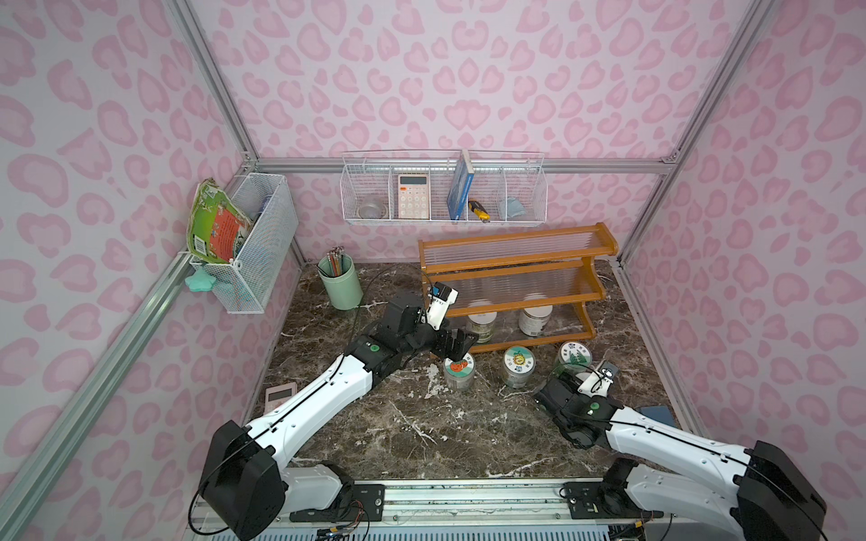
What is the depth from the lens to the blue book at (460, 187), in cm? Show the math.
Real span ≈ 18.1 cm
Opposite edges: (452, 219), (469, 155)
Span in pixels = sqrt((469 - 452)^2 + (219 - 155)^2) = 66 px
Focal length ≈ 340 px
Depth = focal length * real span / span in pixels = 340 * 18.1 / 66 = 93.2 cm
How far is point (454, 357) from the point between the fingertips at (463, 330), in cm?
10.1
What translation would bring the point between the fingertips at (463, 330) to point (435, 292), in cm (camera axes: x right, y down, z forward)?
-6.1, -8.7, -9.5
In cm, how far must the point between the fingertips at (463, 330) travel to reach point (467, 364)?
14.3
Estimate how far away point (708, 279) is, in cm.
89.2
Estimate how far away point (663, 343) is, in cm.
106.4
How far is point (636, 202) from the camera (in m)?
1.09
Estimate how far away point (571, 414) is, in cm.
64.9
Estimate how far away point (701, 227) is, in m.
0.91
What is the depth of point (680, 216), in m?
0.99
